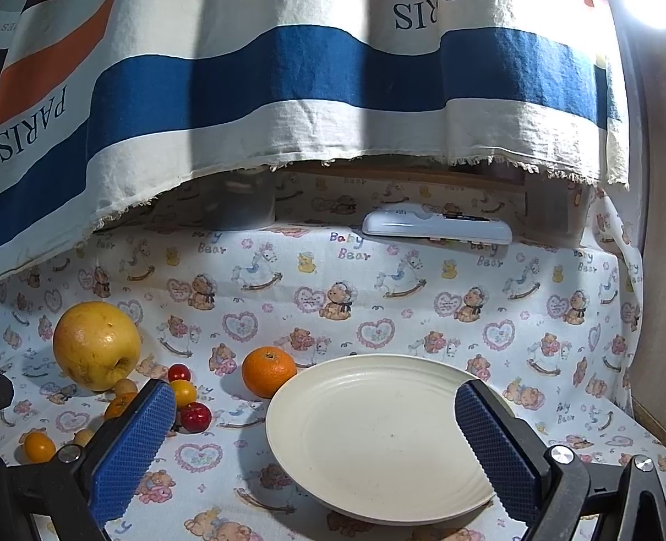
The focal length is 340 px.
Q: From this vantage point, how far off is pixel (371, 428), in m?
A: 0.245 m
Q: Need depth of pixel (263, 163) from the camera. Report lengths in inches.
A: 9.4 in
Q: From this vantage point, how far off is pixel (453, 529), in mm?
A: 152 mm
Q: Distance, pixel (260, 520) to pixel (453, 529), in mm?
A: 119 mm
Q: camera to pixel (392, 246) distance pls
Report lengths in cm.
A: 29.9 cm
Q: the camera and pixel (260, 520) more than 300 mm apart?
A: no
